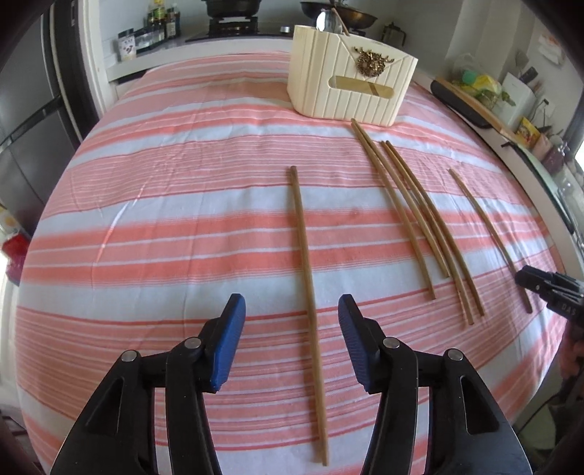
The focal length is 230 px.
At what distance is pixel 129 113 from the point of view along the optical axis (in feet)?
0.836

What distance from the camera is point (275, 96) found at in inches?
11.60

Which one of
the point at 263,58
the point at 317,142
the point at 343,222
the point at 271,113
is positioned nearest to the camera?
the point at 343,222

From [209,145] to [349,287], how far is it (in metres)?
0.195

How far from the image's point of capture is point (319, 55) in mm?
196

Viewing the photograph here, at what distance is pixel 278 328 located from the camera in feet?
0.426

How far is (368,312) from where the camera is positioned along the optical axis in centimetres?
14.1

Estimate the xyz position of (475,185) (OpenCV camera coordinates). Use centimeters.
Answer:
(28.8, -8.7, 25.4)

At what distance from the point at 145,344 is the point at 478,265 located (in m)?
0.299

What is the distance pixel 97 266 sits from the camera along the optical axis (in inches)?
5.12

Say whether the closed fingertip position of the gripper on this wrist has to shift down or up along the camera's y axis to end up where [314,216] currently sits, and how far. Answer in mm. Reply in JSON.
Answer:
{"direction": "up", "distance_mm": 55}

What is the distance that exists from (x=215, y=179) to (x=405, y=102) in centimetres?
44.3

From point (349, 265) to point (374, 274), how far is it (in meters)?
0.021

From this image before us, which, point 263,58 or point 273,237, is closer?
point 273,237

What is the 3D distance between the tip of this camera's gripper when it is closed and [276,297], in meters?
0.013

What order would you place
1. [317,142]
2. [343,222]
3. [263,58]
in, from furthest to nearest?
[263,58], [317,142], [343,222]

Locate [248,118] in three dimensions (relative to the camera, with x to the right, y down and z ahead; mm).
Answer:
(-52, -154, 250)

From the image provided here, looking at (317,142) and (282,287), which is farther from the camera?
(317,142)

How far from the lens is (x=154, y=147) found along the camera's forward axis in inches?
8.21

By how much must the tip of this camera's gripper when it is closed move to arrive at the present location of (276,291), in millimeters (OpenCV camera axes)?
(-8, -3, 12)

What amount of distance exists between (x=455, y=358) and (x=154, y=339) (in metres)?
0.158

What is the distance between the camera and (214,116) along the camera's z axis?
248mm

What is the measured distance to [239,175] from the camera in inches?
7.63

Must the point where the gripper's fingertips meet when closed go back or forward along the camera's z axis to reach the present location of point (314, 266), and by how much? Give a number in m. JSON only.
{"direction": "forward", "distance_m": 0.025}

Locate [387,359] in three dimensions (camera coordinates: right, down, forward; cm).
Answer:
(3.6, 4.3, 6.9)

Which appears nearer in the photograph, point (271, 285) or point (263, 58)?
point (271, 285)

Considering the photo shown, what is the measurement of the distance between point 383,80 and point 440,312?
0.918 feet
